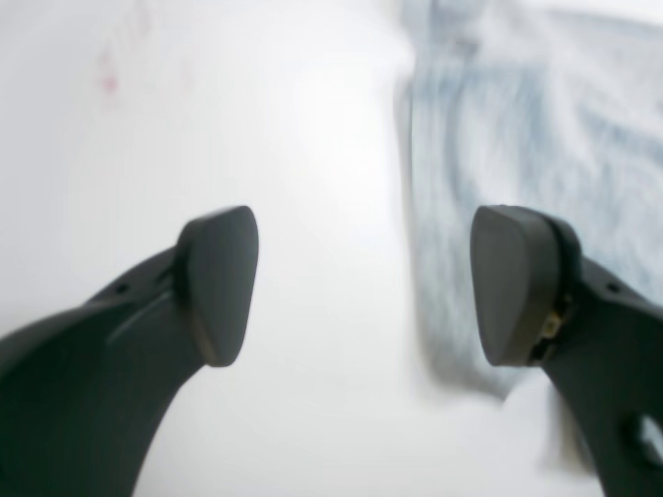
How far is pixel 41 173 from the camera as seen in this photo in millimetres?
287

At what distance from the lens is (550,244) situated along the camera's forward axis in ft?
0.236

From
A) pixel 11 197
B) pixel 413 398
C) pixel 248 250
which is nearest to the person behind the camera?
pixel 248 250

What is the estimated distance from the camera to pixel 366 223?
0.241m

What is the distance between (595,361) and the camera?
0.066 metres

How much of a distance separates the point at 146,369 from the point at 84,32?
0.423 meters

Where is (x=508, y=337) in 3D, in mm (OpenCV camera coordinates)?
(39, 19, 78)

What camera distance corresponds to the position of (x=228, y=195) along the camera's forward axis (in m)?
0.262

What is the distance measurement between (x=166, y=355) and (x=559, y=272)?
8.1 cm

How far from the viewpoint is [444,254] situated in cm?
22.4

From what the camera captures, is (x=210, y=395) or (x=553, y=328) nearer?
(x=553, y=328)

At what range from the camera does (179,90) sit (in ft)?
1.054

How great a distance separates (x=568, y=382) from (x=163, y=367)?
0.274 ft

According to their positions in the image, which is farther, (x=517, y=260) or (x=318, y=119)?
(x=318, y=119)

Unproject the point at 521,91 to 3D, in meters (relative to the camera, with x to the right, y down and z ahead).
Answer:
(0.144, -0.119, 0.270)

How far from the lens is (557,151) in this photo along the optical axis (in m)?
0.244
